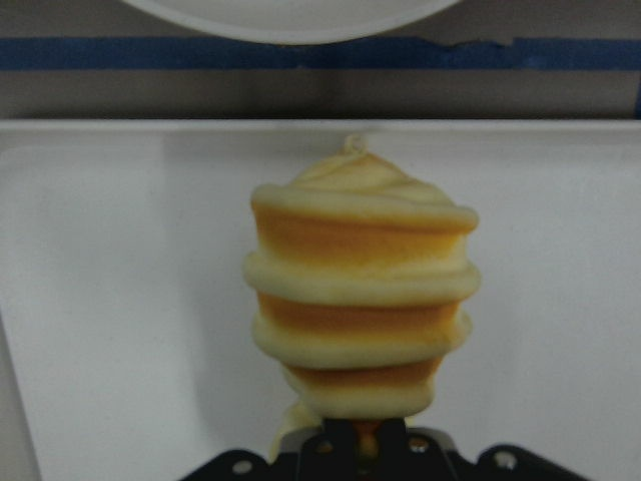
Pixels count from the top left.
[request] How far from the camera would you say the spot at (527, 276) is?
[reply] 18.2 cm.
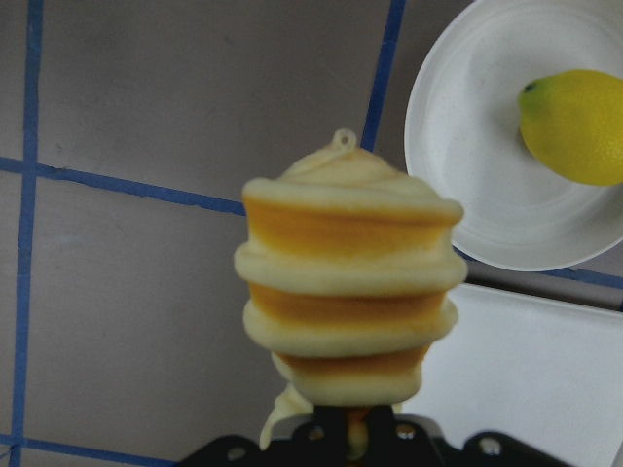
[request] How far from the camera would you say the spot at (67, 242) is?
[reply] 34.5 cm.
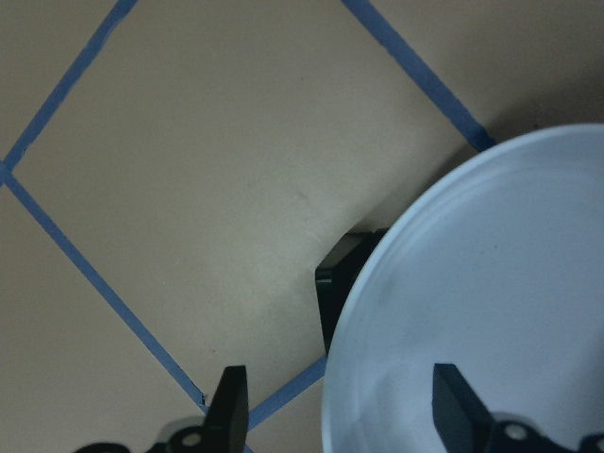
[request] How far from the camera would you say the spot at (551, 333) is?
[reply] 19.7 cm.
